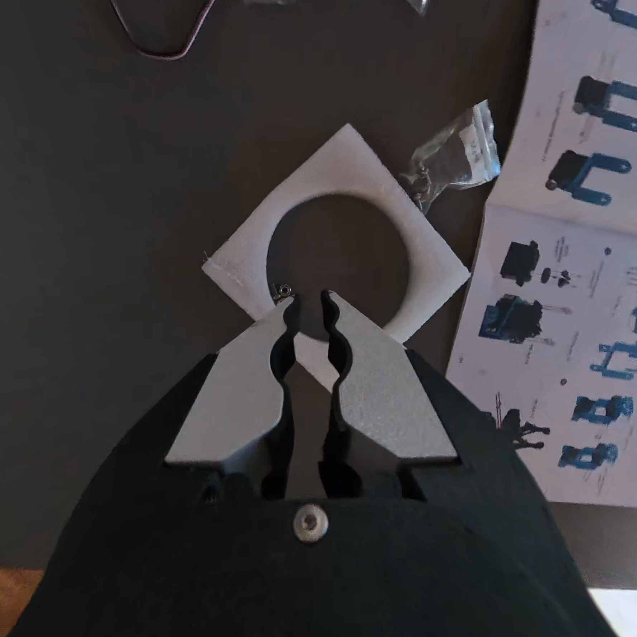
- depth reading for the open instruction booklet @ (567, 275) (cm): 20
- point-to-point distance the open instruction booklet @ (567, 275)–point (550, 251) (cm): 2
- distance from camera to point (258, 432) (cm): 7
- point (550, 251) camera depth (cm): 20
- point (120, 280) distance from lens (cm): 17
- farther object (point (522, 93) | point (16, 230)): point (522, 93)
